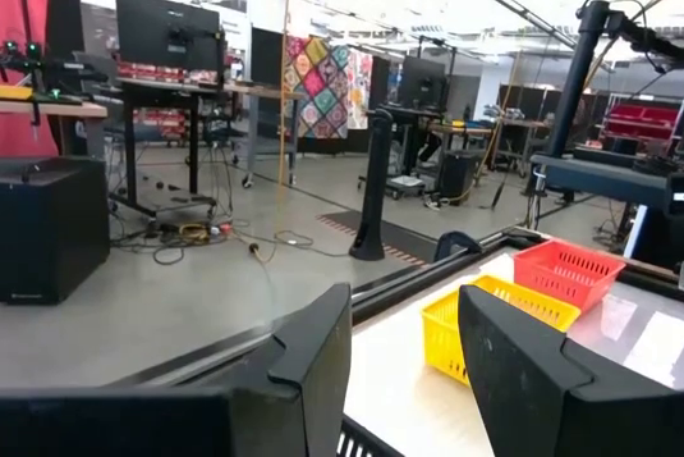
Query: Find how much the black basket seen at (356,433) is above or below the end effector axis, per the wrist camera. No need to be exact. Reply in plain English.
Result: 14 cm down.
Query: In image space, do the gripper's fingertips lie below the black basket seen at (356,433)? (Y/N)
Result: N.
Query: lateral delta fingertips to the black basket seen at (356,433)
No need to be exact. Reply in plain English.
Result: For the black basket seen at (356,433): 2 cm left.
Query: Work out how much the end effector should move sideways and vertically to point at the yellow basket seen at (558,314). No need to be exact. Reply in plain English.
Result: I'd say 19 cm right and 18 cm down.
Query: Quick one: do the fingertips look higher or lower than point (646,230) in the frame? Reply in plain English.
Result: The fingertips are lower in the frame.
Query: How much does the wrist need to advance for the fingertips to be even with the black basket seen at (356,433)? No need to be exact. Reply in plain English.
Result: Looks like 9 cm.
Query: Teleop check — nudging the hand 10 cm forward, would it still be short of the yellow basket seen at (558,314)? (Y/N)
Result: Y.
